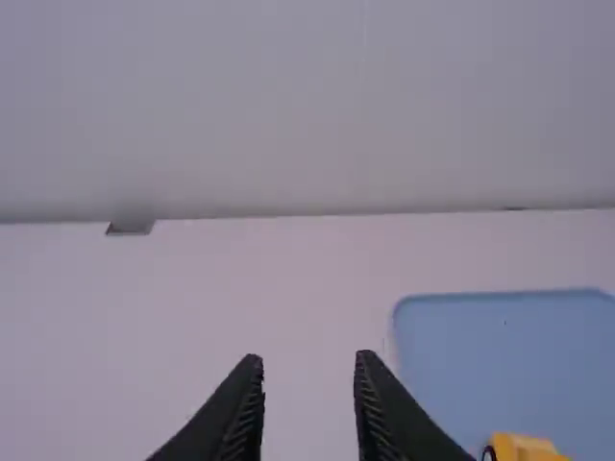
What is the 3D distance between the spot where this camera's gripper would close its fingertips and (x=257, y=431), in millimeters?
19

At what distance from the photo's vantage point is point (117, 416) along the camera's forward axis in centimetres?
35.4

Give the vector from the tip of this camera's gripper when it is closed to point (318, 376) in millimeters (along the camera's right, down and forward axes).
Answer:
(9, 109, 288)

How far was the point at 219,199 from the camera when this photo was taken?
0.564 m

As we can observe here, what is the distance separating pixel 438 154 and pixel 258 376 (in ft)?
1.643

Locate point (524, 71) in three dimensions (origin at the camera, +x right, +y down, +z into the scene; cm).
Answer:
(26.0, -19.8, 45.1)

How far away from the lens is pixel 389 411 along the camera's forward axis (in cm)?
6.3

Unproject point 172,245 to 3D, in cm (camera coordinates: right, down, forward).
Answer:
(-18.8, 1.4, 52.1)

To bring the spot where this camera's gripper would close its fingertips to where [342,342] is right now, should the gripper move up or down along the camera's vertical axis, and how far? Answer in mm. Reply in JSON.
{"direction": "down", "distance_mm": 82}

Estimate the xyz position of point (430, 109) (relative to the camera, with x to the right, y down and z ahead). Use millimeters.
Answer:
(155, -160, 481)

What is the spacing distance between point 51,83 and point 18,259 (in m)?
0.237

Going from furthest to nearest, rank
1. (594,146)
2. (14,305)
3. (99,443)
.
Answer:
(594,146), (14,305), (99,443)

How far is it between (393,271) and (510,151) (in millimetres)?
242

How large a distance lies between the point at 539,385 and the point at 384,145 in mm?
331

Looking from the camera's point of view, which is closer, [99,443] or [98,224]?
[99,443]

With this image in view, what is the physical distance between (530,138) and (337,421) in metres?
0.443

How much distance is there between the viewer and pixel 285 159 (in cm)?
52.3

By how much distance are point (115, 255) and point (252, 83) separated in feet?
0.956

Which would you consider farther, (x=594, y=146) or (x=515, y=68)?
(x=594, y=146)

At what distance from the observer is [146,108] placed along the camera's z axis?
0.469m

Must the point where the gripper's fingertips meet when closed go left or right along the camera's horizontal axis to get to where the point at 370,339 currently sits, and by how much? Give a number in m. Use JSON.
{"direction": "right", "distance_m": 0.067}

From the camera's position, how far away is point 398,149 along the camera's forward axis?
0.517m

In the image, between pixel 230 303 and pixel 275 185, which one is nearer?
pixel 230 303

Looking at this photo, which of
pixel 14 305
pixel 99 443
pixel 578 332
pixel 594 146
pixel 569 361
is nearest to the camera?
pixel 99 443

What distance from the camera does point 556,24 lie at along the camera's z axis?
1.371 ft

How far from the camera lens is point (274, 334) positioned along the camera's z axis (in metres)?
0.418

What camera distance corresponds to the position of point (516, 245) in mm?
518
